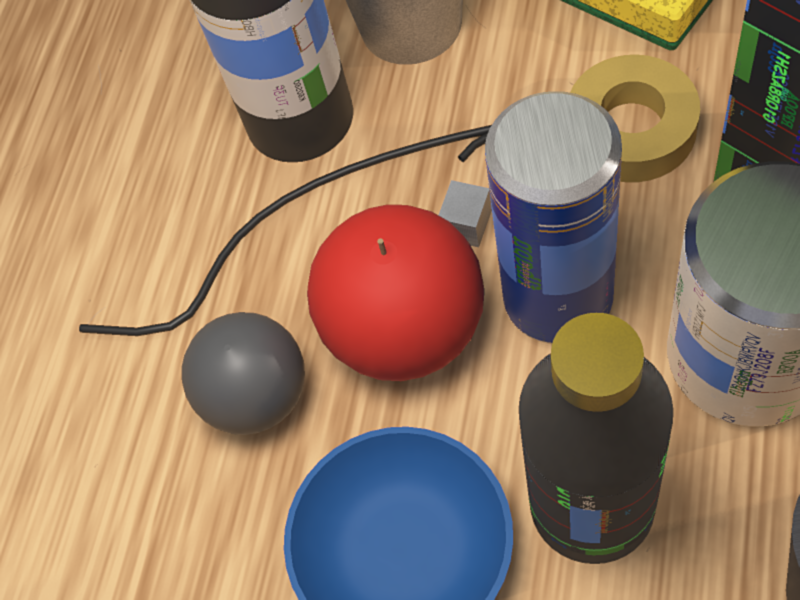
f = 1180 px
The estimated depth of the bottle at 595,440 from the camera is 40.2 cm.
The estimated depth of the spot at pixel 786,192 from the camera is 45.9 cm.
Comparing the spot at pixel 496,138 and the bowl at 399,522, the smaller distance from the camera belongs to the spot at pixel 496,138.
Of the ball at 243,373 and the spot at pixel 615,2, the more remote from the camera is the spot at pixel 615,2.
